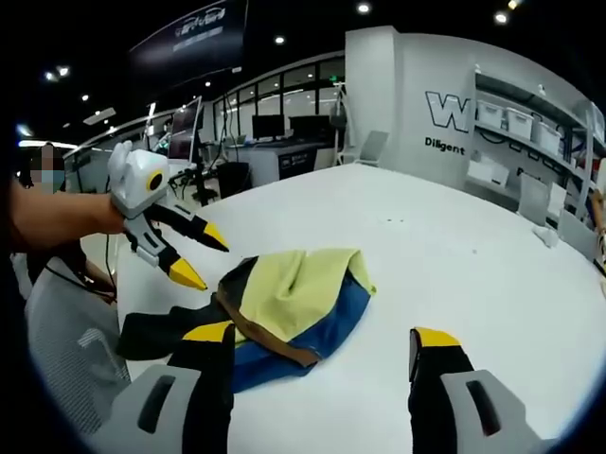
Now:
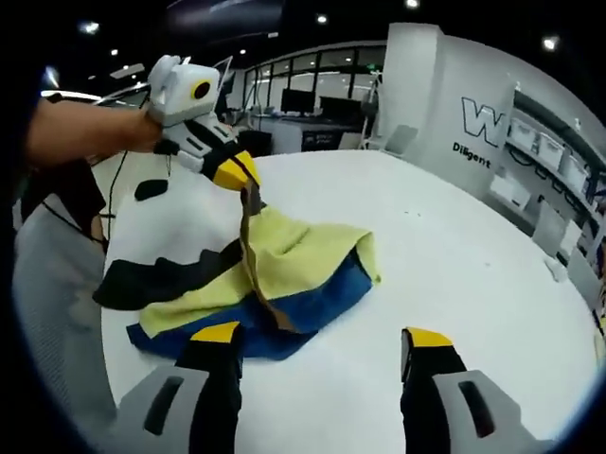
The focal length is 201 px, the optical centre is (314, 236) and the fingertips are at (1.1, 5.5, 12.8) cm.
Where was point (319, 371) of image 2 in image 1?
[335, 386]
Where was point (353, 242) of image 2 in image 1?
[346, 263]
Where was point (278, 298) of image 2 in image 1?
[295, 337]
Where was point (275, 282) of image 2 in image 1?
[287, 324]
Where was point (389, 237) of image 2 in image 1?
[376, 249]
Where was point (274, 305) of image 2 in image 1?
[292, 346]
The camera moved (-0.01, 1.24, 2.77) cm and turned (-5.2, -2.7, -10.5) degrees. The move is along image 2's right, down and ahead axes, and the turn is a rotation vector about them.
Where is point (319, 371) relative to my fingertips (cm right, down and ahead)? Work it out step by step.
Match in image 1: (335, 386)
Lens distortion: too large to triangulate
Depth ≈ 15.1 cm
Right of the camera ≈ 0.5 cm
Down from the camera ≈ 12.2 cm
Offset = (right, down, depth) − fingertips = (0.5, 12.2, 15.1) − (1.1, 5.5, 12.8) = (-0.6, 6.7, 2.3) cm
Between the fingers? no
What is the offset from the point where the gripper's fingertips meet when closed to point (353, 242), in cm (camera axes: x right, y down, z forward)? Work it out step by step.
Match in image 1: (346, 263)
Lens distortion: small
Corrected for the turn = (346, 263) rotated by (5.2, 2.7, 10.5) degrees = (352, 251)
Shift in y = 251 − 242 = 9 px, too small to triangulate
Depth ≈ 21.3 cm
Right of the camera = (x − centre x) × depth / focal length = (353 − 314) × 21.3 / 201 = 4.1 cm
Down from the camera = (y − centre y) × depth / focal length = (242 − 236) × 21.3 / 201 = 0.6 cm
Offset = (right, down, depth) − fingertips = (4.1, 0.6, 21.3) − (1.1, 5.5, 12.8) = (3.0, -4.9, 8.5) cm
Between the fingers? no
